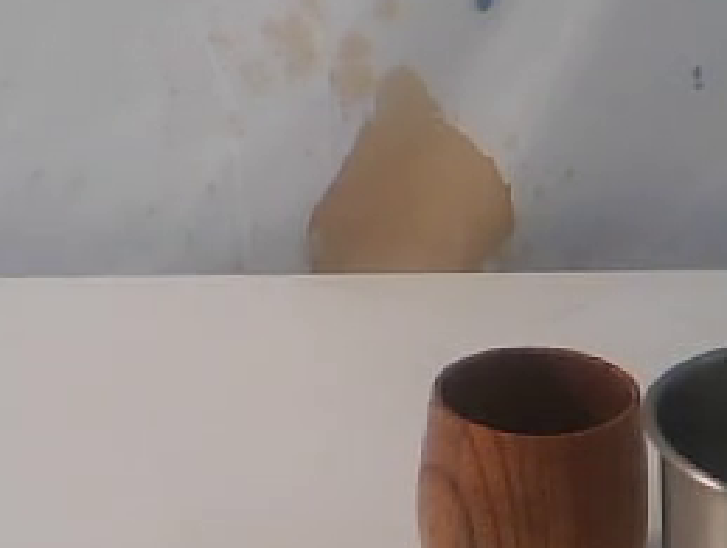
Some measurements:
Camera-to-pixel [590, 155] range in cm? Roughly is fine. 74
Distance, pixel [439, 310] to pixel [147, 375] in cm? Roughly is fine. 15
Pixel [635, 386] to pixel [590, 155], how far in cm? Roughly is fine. 32
